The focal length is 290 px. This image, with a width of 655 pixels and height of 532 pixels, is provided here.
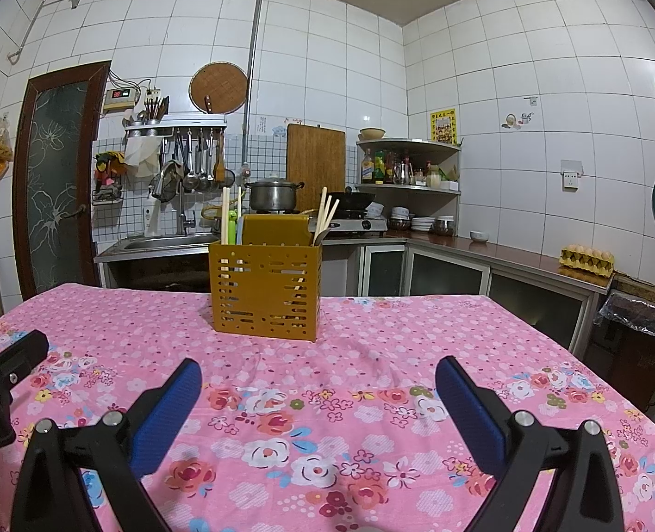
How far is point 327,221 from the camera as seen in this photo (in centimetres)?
42.5

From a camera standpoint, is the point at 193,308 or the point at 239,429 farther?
the point at 193,308

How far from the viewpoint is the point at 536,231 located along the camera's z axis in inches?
52.55

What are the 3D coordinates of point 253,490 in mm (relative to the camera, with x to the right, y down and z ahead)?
(-49, 154, 146)

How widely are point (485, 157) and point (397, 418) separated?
1.874 metres

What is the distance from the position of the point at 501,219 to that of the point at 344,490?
1.828 m

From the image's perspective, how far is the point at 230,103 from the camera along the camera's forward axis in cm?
143.2

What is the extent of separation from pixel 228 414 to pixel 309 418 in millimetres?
74

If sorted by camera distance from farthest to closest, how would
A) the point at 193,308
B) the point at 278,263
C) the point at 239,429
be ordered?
the point at 193,308 → the point at 278,263 → the point at 239,429

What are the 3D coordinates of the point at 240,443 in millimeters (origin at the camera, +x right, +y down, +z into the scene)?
(-69, 143, 190)

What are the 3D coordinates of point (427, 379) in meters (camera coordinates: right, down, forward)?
(0.113, 0.126, 0.288)

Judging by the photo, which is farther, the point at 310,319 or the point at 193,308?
the point at 193,308

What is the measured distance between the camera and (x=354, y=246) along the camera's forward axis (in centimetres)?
143.1

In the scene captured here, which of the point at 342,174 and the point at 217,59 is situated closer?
the point at 217,59

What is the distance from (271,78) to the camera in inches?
60.28

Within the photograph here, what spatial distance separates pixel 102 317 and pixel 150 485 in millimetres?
374

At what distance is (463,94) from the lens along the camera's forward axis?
63.48 inches

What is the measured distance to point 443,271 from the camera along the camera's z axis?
4.450ft

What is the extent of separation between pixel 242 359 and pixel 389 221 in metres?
1.878

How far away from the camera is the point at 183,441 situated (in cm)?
17.9

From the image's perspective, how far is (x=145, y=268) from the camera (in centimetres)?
99.5

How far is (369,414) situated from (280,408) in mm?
83

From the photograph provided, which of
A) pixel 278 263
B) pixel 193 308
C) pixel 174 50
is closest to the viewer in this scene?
pixel 278 263
